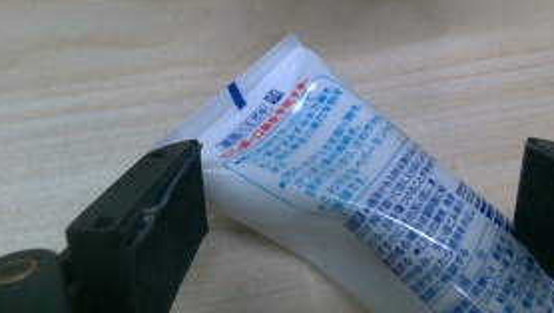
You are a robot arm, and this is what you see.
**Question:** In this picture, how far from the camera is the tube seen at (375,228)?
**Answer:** 95 mm

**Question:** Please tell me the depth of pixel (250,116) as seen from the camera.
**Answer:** 118 mm

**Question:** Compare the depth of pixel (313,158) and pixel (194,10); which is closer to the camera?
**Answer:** pixel (313,158)

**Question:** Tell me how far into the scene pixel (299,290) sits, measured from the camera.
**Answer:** 123 mm

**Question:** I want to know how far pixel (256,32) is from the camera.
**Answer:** 140 mm

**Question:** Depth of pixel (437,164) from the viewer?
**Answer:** 107 mm

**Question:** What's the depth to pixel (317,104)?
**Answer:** 116 mm

